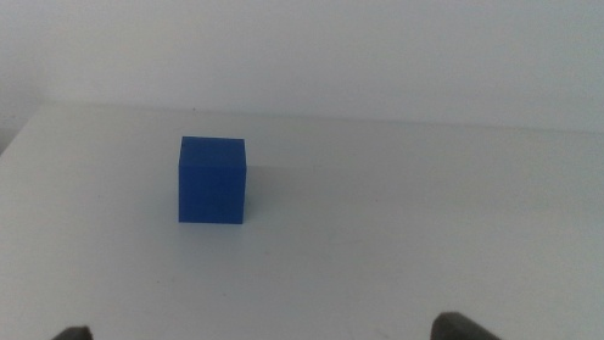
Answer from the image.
max dimension of the blue cube at pixel <212, 180>: 7 centimeters
width (the blue cube at pixel <212, 180>): 5 centimeters
range to the blue cube at pixel <212, 180>: 41 centimeters
